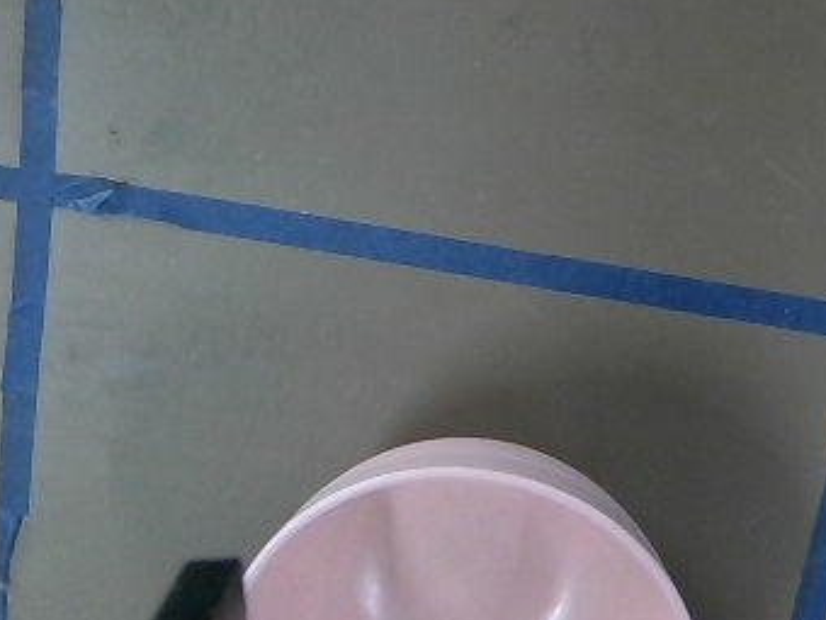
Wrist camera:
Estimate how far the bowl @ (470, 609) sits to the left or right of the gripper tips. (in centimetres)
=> 2.2 left
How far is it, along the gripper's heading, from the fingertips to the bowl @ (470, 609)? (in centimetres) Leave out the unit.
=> 15.9
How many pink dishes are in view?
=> Just one.
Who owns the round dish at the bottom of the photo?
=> The photo can't show who owns the dish.
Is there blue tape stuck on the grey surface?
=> Yes, there is.
